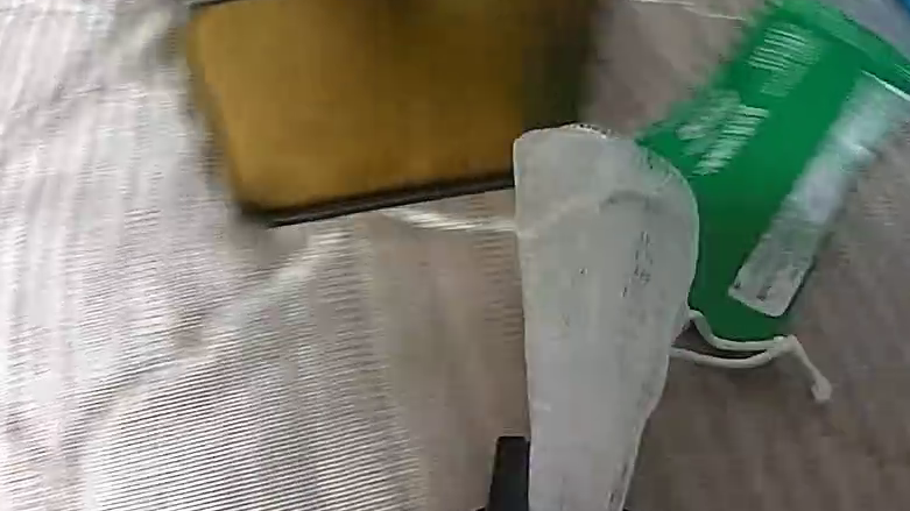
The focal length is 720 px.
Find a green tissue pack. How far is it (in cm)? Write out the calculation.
Location: (769, 143)
Edges: (672, 113), (836, 211)
Apparent span = √((836 − 672)² + (211 − 113)²) = 191 px
Physical span ≈ 4.9 cm
Distance = focal length × physical span / apparent span = 720 × 4.9 / 191 = 18.5 cm
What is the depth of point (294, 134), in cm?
13.7
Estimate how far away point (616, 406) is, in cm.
10.1
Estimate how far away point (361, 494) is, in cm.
12.7
